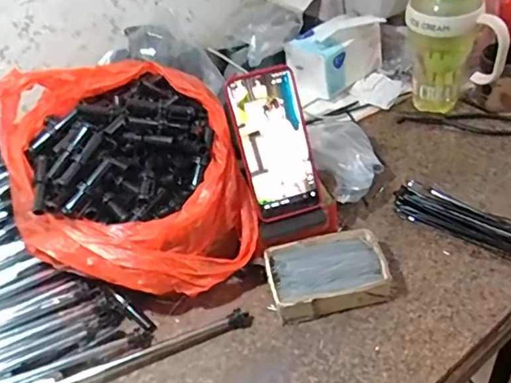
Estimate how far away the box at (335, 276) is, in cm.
57.2
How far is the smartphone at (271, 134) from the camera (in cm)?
56.4
